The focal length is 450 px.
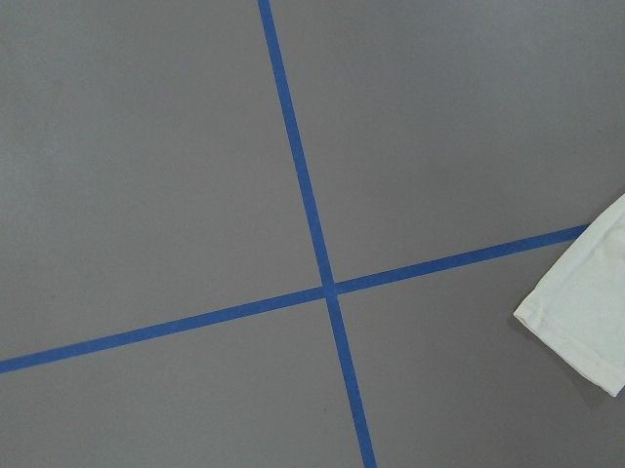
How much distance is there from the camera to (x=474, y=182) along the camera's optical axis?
387 millimetres

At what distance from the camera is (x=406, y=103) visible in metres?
0.394

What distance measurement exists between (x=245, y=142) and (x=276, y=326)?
0.159m

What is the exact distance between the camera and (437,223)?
38.3 centimetres

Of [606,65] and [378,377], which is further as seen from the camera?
[606,65]

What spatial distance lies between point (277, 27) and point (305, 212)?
16.7 cm

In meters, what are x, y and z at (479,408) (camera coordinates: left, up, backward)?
(-0.136, -0.140, -0.370)

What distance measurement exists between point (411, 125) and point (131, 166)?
244mm

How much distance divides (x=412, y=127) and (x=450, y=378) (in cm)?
21.4

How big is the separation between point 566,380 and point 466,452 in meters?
0.102

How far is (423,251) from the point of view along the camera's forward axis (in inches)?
15.00

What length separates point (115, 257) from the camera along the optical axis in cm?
38.2

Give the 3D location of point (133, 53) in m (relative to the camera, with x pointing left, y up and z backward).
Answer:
(0.159, 0.163, -0.401)

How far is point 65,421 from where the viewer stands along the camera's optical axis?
0.370 metres

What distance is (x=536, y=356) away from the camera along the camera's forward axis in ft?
1.226

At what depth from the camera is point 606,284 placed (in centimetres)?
37.4

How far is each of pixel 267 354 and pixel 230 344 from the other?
31 mm

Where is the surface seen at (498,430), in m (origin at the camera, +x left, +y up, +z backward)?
(-0.151, -0.158, -0.369)

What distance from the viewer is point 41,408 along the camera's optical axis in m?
0.371

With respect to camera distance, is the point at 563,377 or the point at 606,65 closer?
the point at 563,377
